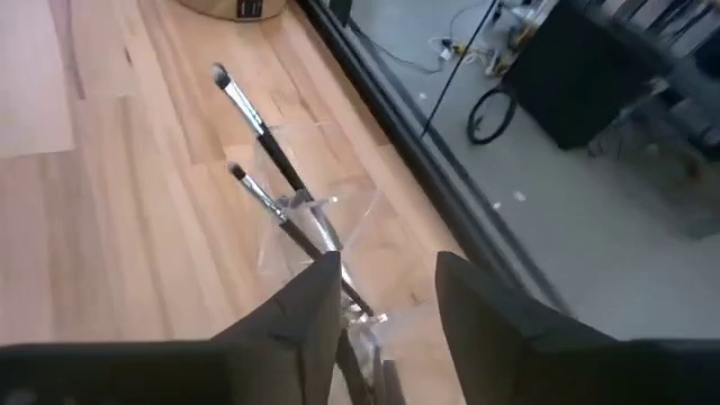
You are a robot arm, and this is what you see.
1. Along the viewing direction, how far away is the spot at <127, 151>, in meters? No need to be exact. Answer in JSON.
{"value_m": 0.3}
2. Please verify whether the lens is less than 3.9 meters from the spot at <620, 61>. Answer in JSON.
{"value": true}
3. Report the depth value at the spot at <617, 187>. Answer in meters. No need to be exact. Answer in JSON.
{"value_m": 2.0}
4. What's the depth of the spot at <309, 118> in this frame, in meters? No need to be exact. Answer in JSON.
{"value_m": 0.3}
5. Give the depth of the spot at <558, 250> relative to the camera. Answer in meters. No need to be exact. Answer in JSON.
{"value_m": 1.6}
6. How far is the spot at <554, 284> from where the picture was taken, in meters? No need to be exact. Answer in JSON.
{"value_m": 1.5}
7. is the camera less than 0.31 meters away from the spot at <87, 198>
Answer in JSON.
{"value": true}
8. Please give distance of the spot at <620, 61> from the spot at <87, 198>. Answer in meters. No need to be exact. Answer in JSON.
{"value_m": 2.1}
